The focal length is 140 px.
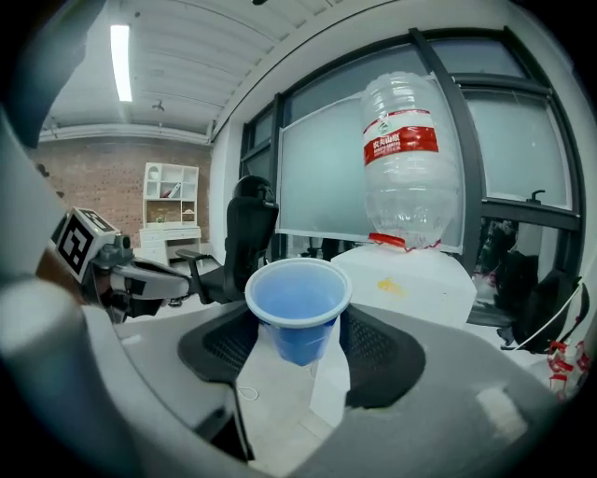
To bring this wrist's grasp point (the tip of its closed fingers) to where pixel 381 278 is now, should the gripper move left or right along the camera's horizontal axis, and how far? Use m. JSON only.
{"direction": "right", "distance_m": 0.158}

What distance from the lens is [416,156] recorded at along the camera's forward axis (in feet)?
0.64

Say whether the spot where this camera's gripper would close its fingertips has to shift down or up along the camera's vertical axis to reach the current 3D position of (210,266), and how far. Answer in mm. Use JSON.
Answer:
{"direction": "down", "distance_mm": 494}

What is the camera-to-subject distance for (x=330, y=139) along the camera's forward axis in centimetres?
103.8

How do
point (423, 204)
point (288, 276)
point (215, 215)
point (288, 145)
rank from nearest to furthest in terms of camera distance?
1. point (288, 276)
2. point (423, 204)
3. point (288, 145)
4. point (215, 215)

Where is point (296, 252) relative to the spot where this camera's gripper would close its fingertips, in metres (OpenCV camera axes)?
(-0.016, 0.139, 1.446)

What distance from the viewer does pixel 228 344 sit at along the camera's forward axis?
5.9cm

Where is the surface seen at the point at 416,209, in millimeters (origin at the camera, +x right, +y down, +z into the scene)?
(225, -49, 220)

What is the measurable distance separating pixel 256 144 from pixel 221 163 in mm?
635

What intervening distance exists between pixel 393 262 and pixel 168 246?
313.3cm

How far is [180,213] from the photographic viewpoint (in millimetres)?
2145

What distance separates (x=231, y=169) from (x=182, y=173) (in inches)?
42.44

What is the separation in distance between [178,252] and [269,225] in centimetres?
60.5

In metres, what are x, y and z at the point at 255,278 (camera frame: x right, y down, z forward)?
(-0.029, 0.030, 0.092)

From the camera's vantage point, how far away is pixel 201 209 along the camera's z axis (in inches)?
96.76

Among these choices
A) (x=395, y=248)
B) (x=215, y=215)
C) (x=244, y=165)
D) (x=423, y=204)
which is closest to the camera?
(x=423, y=204)

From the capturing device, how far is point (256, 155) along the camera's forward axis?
1.76 meters

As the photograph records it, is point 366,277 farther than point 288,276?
Yes

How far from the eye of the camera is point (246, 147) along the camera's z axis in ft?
6.55

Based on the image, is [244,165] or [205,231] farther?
[205,231]

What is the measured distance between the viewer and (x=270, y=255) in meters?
1.56

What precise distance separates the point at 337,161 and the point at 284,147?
73.8cm

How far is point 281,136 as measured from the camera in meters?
1.42

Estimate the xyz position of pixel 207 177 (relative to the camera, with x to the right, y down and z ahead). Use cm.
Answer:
(-183.6, -116.2, 245.9)

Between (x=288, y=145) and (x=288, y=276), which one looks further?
(x=288, y=145)

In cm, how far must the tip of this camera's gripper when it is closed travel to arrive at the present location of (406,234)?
27.5
